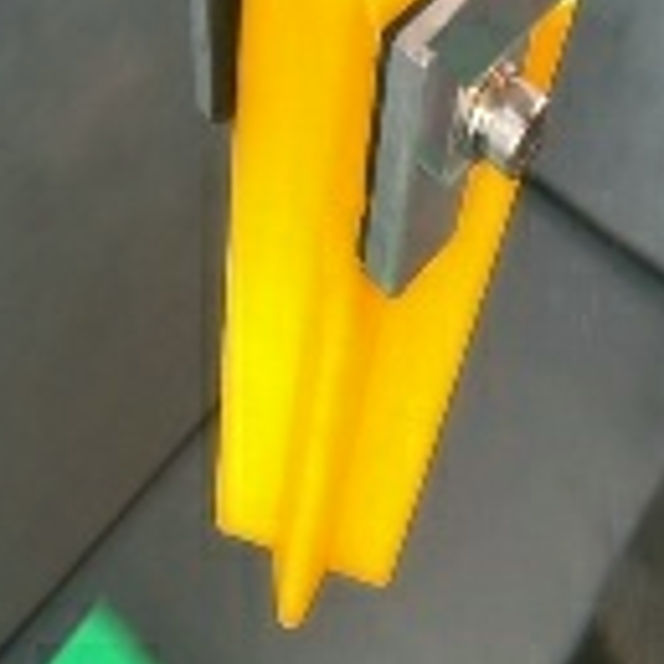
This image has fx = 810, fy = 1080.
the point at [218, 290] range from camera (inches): 18.1
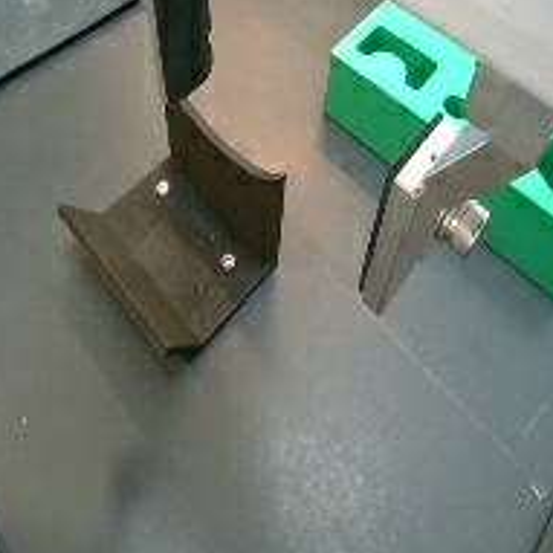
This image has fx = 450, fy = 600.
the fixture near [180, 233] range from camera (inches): 13.5
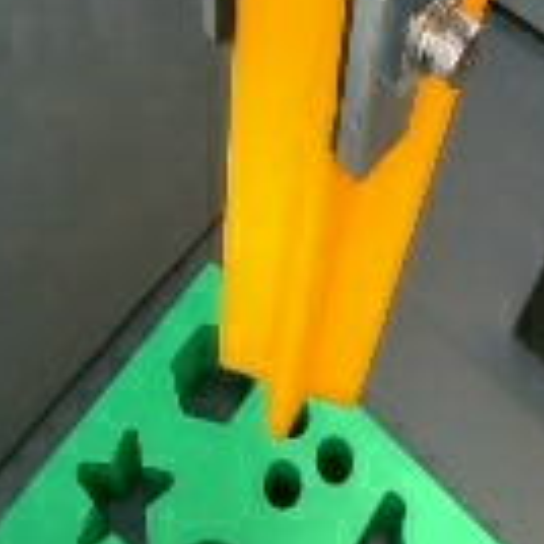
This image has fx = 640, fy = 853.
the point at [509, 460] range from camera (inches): 16.8
